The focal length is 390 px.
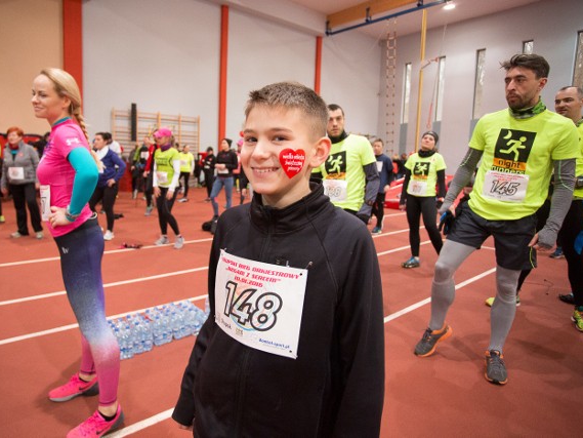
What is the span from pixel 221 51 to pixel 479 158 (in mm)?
15233

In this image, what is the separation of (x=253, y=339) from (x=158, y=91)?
15569 mm

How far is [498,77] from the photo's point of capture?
17.8 m

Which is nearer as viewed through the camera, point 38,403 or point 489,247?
point 38,403

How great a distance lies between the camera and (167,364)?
10.1 feet

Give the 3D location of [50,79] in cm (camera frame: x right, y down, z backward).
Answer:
(-127, -73, -205)

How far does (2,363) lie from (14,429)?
0.92m

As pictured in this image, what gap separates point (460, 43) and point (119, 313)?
66.8 ft

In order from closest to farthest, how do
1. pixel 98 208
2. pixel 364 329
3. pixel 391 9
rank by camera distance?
pixel 364 329
pixel 98 208
pixel 391 9

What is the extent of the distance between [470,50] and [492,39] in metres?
0.99

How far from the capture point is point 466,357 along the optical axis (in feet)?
10.9

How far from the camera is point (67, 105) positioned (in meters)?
2.14

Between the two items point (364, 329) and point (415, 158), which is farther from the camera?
point (415, 158)

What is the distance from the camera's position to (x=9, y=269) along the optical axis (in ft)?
17.3

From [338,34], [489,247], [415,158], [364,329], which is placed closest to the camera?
[364,329]

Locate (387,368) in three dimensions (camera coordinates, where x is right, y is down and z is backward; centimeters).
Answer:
(77, 119, -310)

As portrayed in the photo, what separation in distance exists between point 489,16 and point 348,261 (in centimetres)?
2110

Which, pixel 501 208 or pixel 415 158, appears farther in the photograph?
pixel 415 158

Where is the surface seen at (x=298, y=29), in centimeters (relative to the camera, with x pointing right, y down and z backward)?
(34, -903, -1848)

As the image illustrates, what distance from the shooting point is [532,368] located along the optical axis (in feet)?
10.4

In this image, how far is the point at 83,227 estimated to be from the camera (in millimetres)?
2132

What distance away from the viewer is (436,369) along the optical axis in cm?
312

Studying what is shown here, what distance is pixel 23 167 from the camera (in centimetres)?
664
